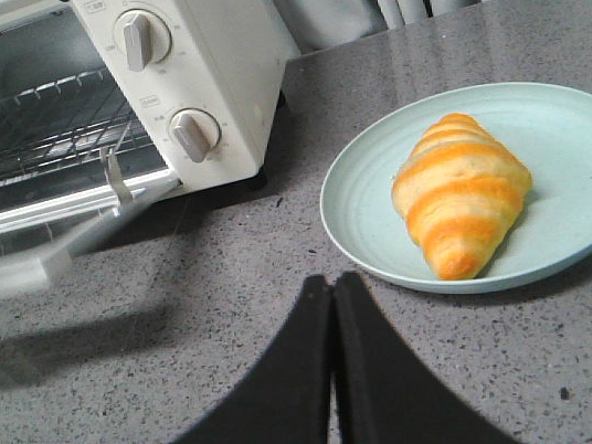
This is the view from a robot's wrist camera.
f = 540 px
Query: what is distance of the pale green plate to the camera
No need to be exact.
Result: approx. 0.36 m
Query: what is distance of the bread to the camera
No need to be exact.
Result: approx. 0.31 m
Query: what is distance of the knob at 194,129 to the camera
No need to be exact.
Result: approx. 0.39 m
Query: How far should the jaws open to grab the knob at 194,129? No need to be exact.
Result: approx. 0.04 m
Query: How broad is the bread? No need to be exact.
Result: approx. 0.08 m
